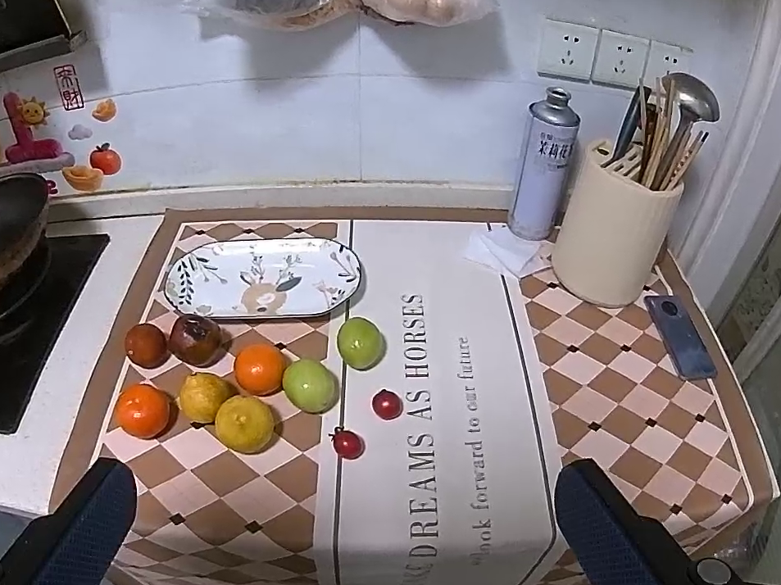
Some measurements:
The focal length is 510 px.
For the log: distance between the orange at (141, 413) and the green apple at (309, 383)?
0.193 meters

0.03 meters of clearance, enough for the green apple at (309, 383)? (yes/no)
No

